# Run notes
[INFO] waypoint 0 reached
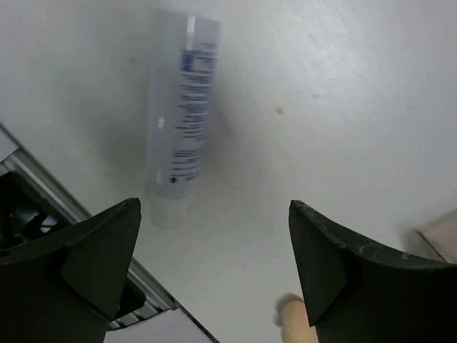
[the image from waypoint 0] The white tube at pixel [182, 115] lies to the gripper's left.
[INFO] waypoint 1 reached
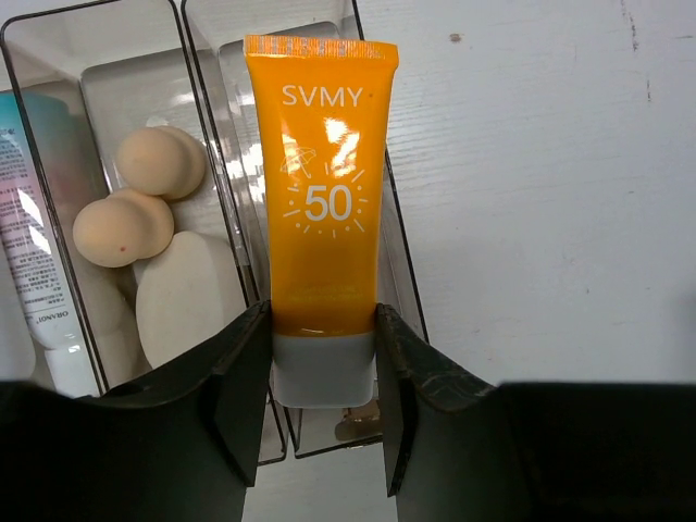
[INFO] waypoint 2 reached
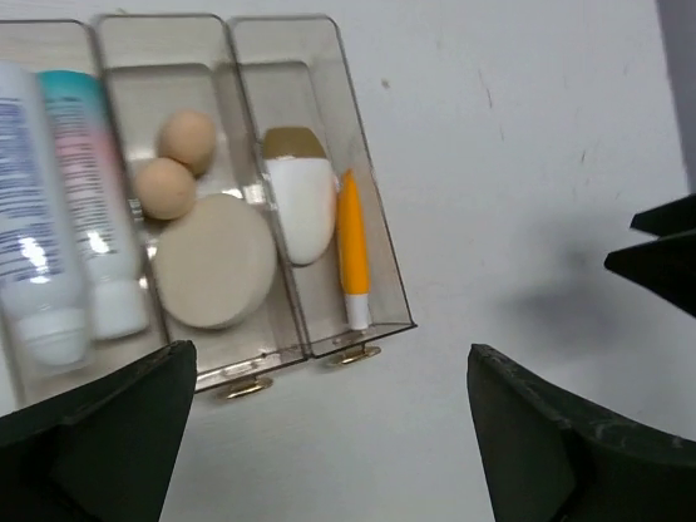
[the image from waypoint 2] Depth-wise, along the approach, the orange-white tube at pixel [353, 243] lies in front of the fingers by seventeen centimetres.
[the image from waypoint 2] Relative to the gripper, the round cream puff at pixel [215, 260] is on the left.
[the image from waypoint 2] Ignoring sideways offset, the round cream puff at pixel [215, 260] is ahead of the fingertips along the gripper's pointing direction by fourteen centimetres.
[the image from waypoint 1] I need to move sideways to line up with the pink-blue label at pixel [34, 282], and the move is fifteen centimetres to the left.
